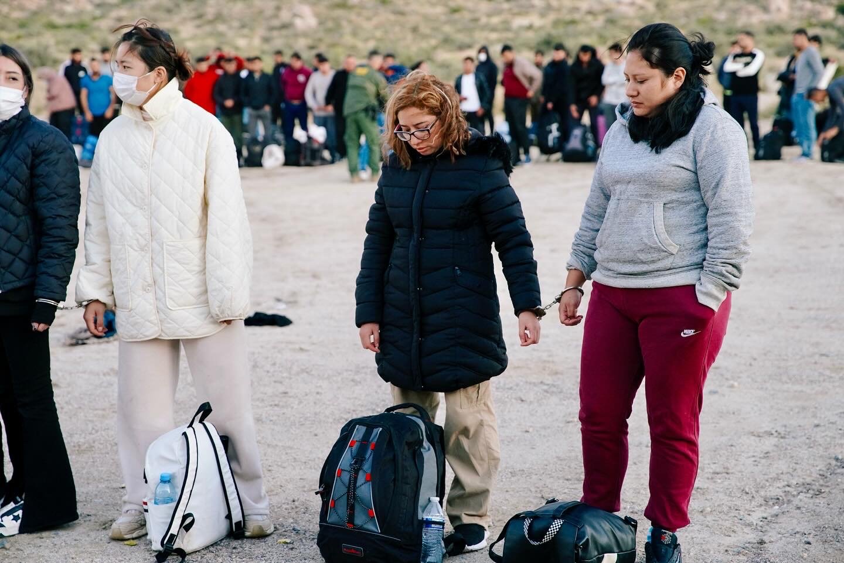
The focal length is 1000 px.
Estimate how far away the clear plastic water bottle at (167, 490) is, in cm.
413.7
